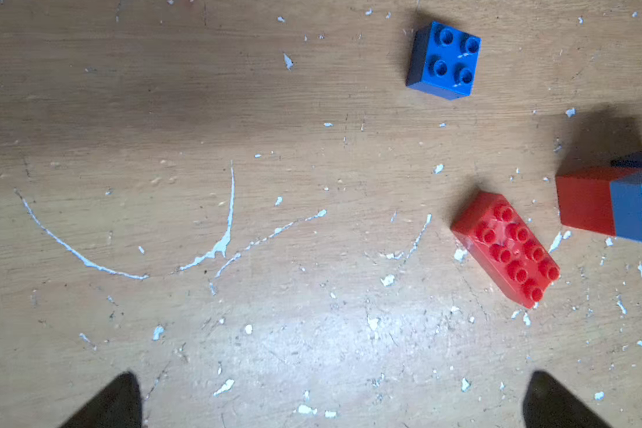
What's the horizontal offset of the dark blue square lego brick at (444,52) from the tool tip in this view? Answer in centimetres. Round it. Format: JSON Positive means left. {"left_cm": -7}
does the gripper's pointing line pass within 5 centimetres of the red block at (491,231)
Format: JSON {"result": false}
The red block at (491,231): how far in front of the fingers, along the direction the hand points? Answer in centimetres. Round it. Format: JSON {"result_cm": 13}
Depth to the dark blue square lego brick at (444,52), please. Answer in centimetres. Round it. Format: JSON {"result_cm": 22}
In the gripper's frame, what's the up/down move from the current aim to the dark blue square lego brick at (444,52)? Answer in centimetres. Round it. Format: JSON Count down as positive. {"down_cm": -4}
